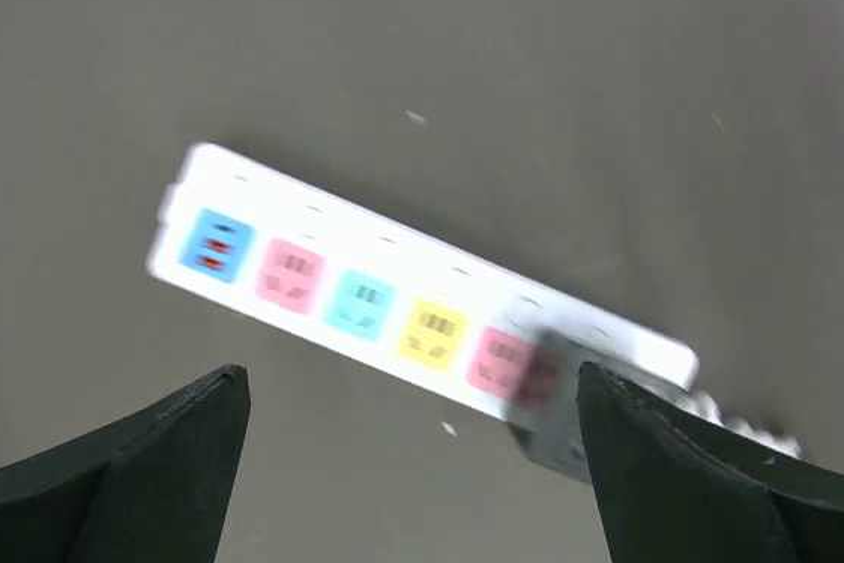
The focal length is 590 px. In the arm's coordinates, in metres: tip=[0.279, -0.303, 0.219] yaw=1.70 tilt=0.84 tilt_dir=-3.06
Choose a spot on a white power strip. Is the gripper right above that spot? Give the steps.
White power strip: pixel (254, 240)
Spot straight below the gripper: (397, 329)
Gap right in the picture ≈ -0.077 m
Gap up in the picture ≈ 0.048 m
Picture right, in the arm's axes = (cos(yaw), sin(yaw)) = (cos(1.70), sin(1.70)) = (-0.129, 0.992)
Picture up, in the arm's axes = (-sin(yaw), cos(yaw)) = (-0.992, -0.129)
Move = gap right · picture right + gap up · picture up = -0.077 · (-0.129, 0.992) + 0.048 · (-0.992, -0.129) = (-0.038, -0.083) m
Goal = tip + move = (0.279, -0.303) + (-0.038, -0.083) = (0.241, -0.386) m
Distance to move = √((-0.038)² + (-0.083)²) = 0.091 m
Lined up (within 0.02 m)? 0.091 ≥ 0.02, so no
